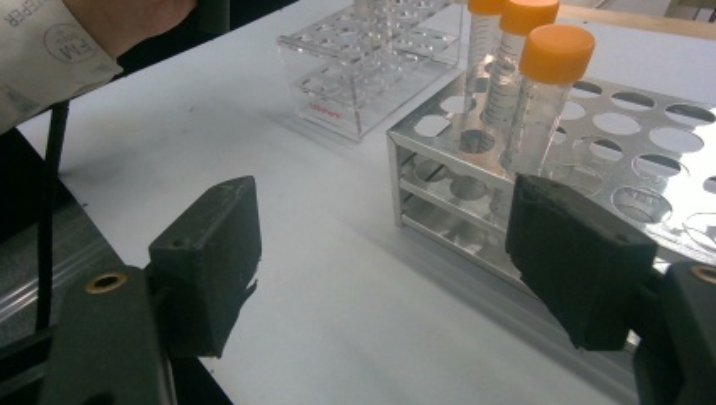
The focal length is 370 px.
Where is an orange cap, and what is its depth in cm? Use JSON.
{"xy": [558, 51], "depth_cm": 11.3}
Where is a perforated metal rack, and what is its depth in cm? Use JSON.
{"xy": [632, 149], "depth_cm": 15.5}
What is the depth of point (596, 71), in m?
0.338
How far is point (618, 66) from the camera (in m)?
0.339
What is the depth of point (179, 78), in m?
0.434
